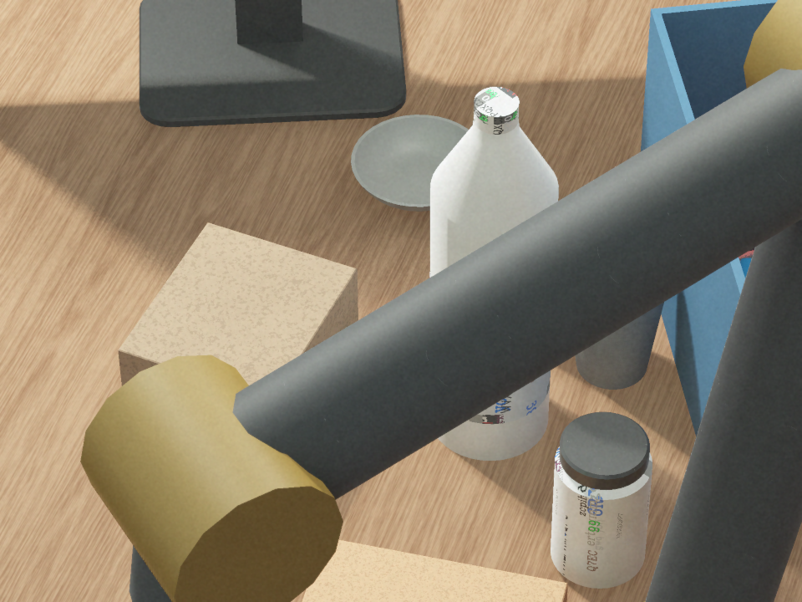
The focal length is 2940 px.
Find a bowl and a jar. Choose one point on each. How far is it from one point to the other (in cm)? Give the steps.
Bowl: pixel (404, 158), depth ≈ 237.4 cm
Jar: pixel (601, 500), depth ≈ 199.3 cm
Offset in the image plane ≈ 28.3 cm
Depth offset = 237.4 − 199.3 = 38.1 cm
Straight-line distance = √(offset in the image plane² + depth offset²) = √(28.3² + 38.1²) = 47.5 cm
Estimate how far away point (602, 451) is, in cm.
199.6
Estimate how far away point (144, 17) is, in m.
2.490
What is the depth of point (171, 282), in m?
2.177
